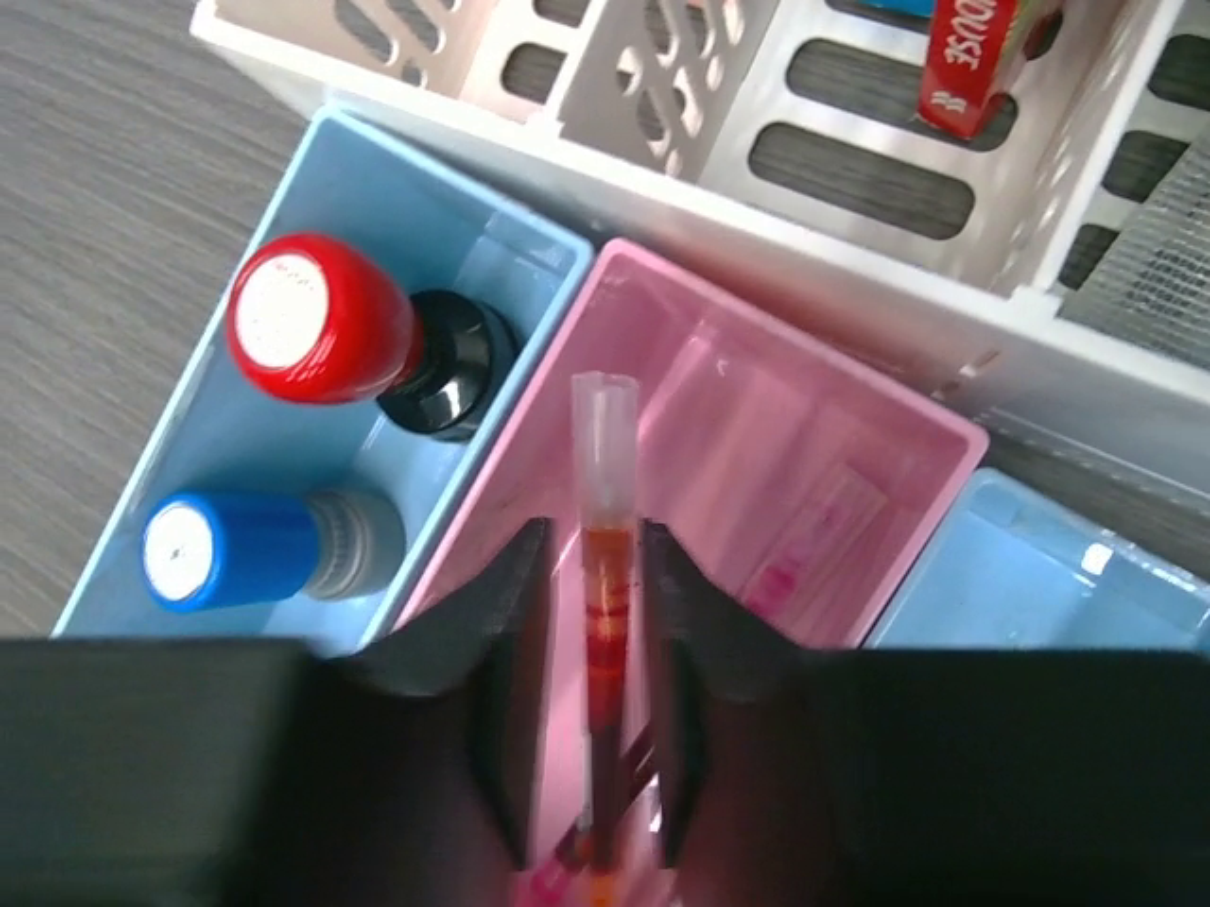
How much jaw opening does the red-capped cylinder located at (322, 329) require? 38 millimetres
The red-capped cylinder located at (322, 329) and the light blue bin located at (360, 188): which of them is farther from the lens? The light blue bin
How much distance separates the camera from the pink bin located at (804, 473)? 189 millimetres
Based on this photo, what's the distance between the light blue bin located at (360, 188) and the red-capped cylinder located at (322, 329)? 47 millimetres
